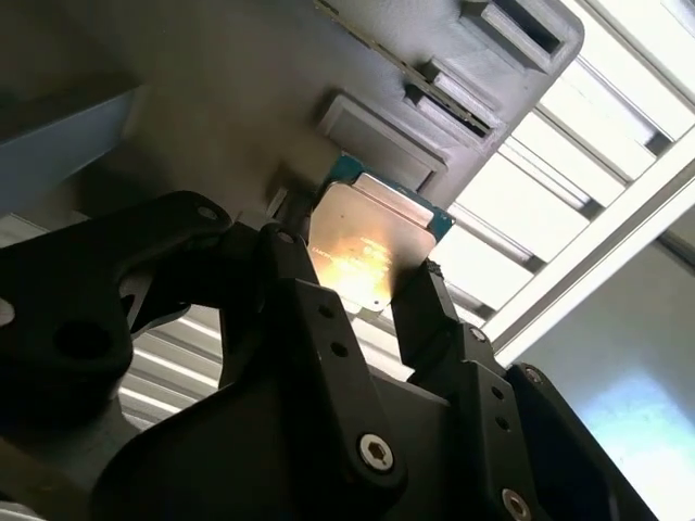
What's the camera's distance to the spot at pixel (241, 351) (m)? 0.099 meters.
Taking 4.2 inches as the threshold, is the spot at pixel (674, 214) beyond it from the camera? Yes.
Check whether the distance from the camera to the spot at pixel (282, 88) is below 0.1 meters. No.
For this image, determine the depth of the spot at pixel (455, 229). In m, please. 0.224 meters.
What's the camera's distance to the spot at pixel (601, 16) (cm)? 17.4 centimeters.
